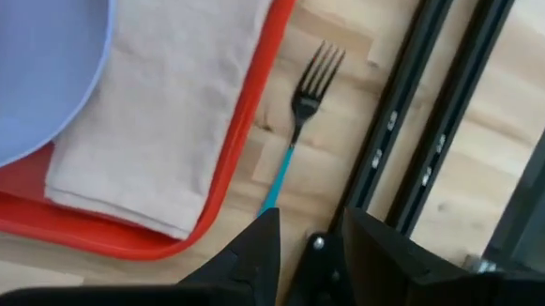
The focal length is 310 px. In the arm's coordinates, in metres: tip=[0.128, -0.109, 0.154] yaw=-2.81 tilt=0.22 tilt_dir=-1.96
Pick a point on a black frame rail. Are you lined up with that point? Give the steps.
Black frame rail: at (403, 89)
Spot straight below the gripper: (266, 152)
Error right in the picture: about 0.118 m
Error up in the picture: about 0.054 m
Picture right, in the arm's axes = (cos(yaw), sin(yaw)) = (cos(-2.81), sin(-2.81)) = (-0.946, -0.326)
Picture up, in the arm's axes = (-sin(yaw), cos(yaw)) = (0.326, -0.946)
Move = error right * picture right + error up * picture up = 0.118 * (-0.946, -0.326) + 0.054 * (0.326, -0.946) = (-0.094, -0.090) m
Target = tip + move = (0.128, -0.109) + (-0.094, -0.090) = (0.034, -0.199) m
Distance to move = sqrt((-0.094)^2 + (-0.090)^2) = 0.130 m
Lined up (within 0.02 m)? 0.130 >= 0.02, so no
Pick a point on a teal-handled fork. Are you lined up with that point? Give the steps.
Teal-handled fork: at (298, 124)
Spot straight below the gripper: (266, 152)
Error right in the picture: about 0.028 m
Error up in the picture: about 0.024 m
Picture right, in the arm's axes = (cos(yaw), sin(yaw)) = (cos(-2.81), sin(-2.81)) = (-0.946, -0.326)
Picture up, in the arm's axes = (-sin(yaw), cos(yaw)) = (0.326, -0.946)
Move = error right * picture right + error up * picture up = 0.028 * (-0.946, -0.326) + 0.024 * (0.326, -0.946) = (-0.019, -0.032) m
Target = tip + move = (0.128, -0.109) + (-0.019, -0.032) = (0.109, -0.141) m
Distance to move = sqrt((-0.019)^2 + (-0.032)^2) = 0.037 m
Lined up (within 0.02 m)? 0.037 >= 0.02, so no
